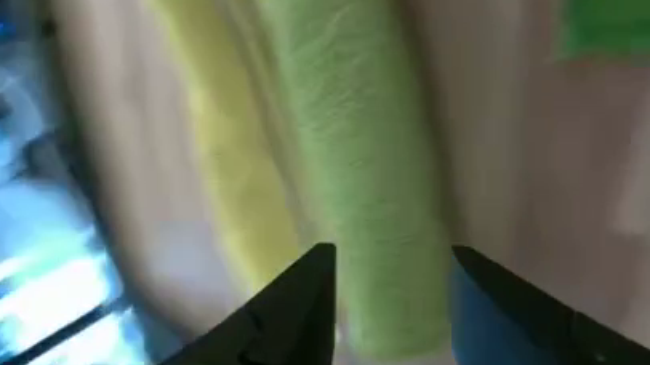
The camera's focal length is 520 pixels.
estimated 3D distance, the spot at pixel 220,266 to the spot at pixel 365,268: 19 cm
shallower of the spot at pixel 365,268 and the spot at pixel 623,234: The spot at pixel 623,234
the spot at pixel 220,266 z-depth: 35 cm
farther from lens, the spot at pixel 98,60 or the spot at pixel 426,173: The spot at pixel 98,60
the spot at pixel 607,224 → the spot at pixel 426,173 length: 6 cm
